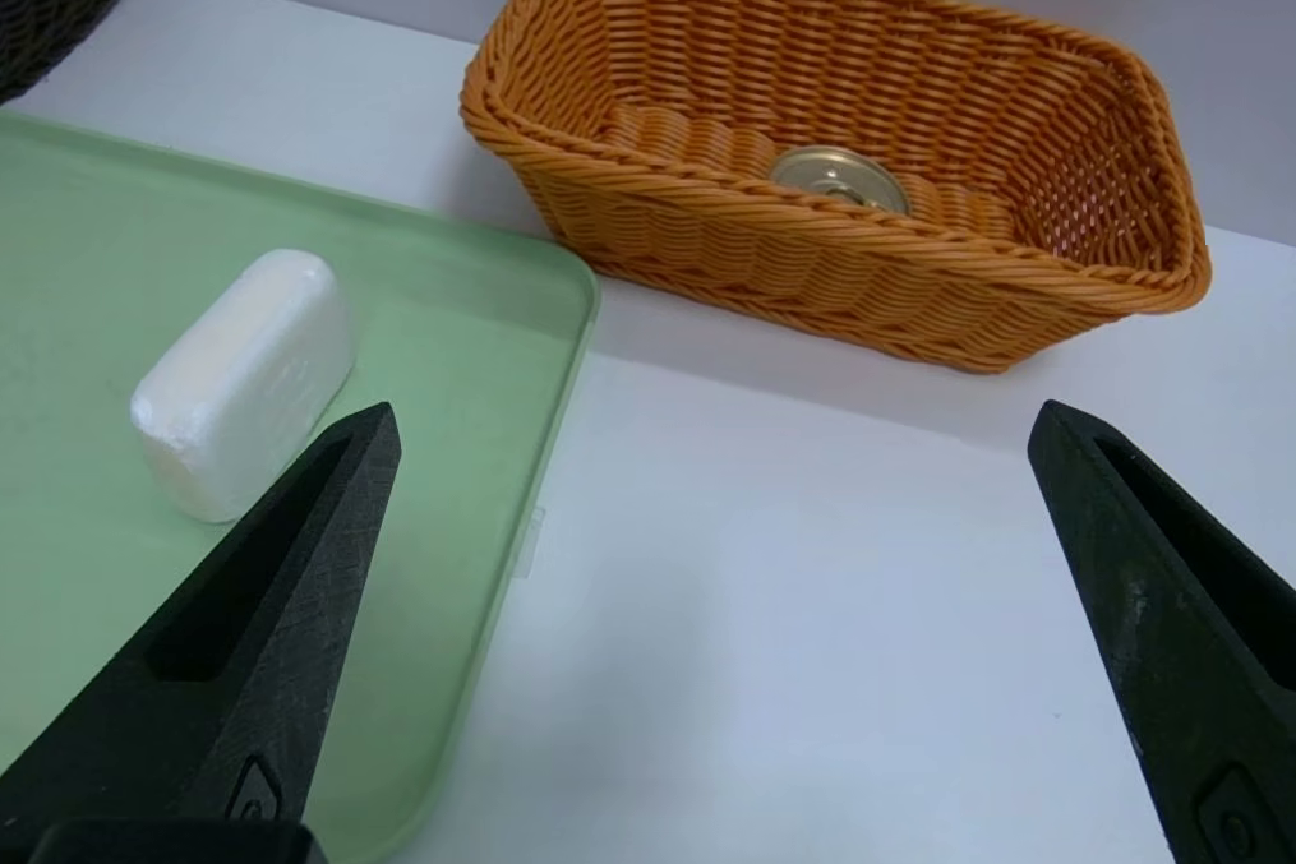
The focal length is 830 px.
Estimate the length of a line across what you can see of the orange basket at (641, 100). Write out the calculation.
Actual size ~ 29.3 cm
Edge pixels: (466, 77), (1203, 239)
Apparent size = sqrt((1203 - 466)**2 + (239 - 77)**2) = 755 px
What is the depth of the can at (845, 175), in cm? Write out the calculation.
Actual size ~ 5.9 cm
Edge pixels: (778, 157), (902, 190)
Apparent size = sqrt((902 - 778)**2 + (190 - 157)**2) = 128 px
Depth = focal length * actual size / apparent size = 830 * 5.9 / 128 = 38.3 cm
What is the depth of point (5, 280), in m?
0.34
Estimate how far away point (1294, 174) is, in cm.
44.5
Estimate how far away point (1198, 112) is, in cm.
42.9
